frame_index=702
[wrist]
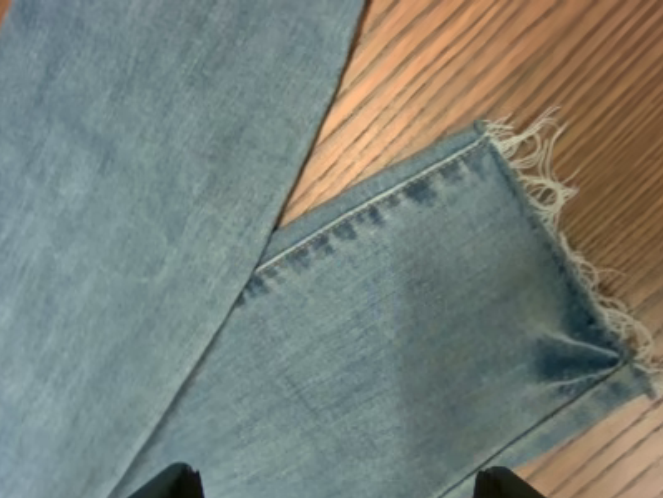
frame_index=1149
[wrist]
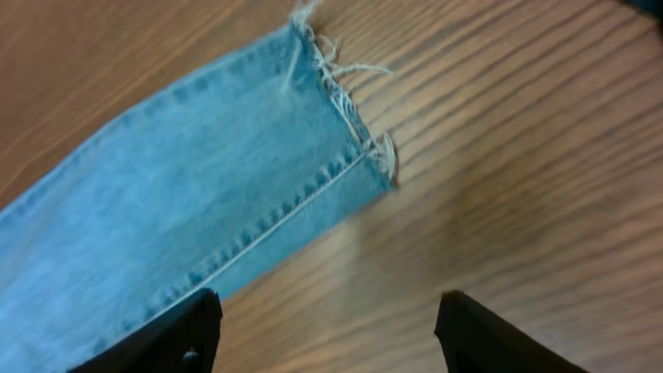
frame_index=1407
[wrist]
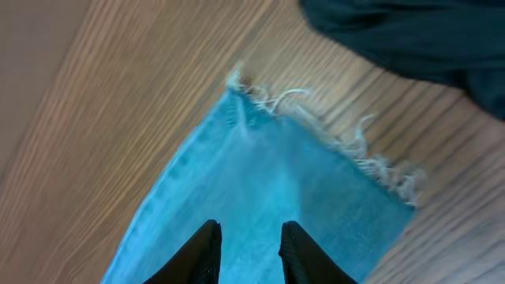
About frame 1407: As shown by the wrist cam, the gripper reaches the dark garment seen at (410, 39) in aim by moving up.
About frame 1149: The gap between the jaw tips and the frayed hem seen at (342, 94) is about 5 in.
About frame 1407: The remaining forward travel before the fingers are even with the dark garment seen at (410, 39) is 4 in.
